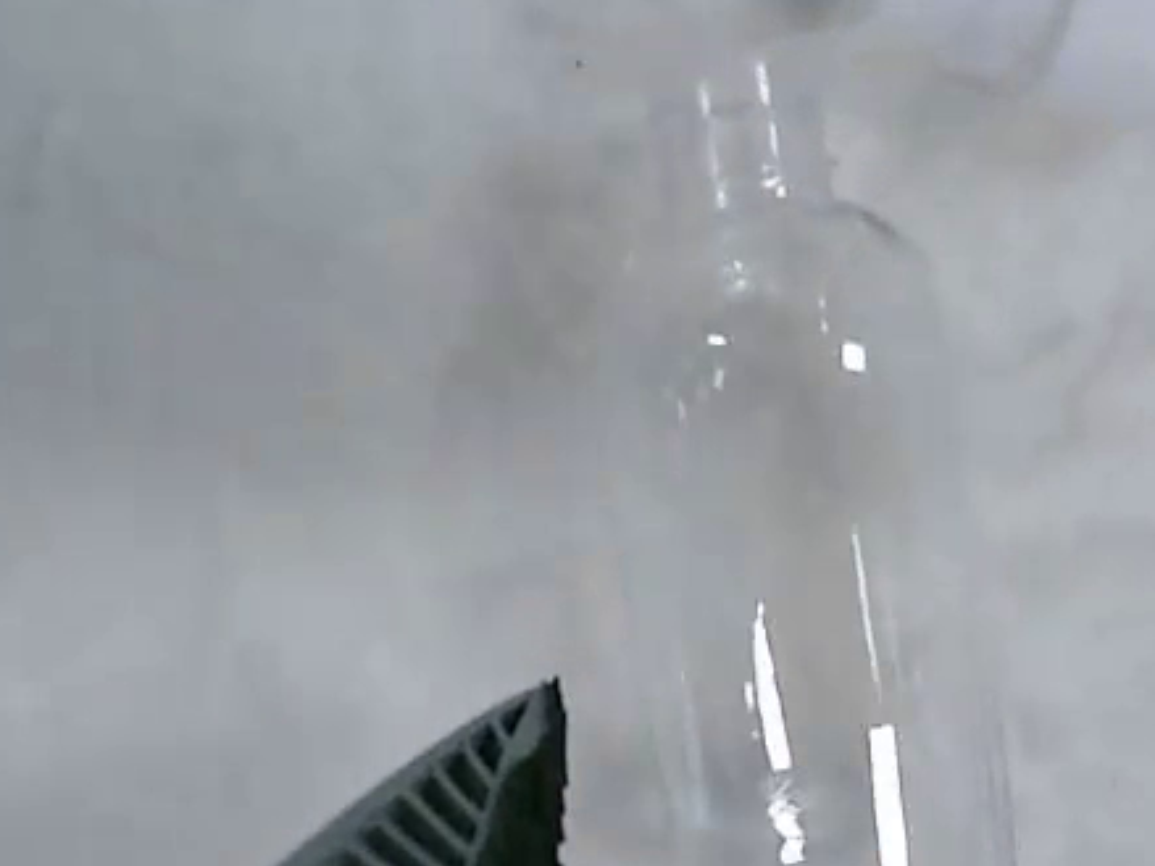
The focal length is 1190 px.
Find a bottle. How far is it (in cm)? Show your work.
Position in the image: (806, 598)
Edges: (631, 598), (975, 550)
Size in the image = √((975 - 631)² + (598 - 550)²) = 347 px
Real size ≈ 4.8 cm
Distance from the camera = focal length · real size / size in the image = 1190 · 4.8 / 347 = 16.5 cm
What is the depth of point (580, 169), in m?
0.15
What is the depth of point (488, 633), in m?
0.16
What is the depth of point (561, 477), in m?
0.16
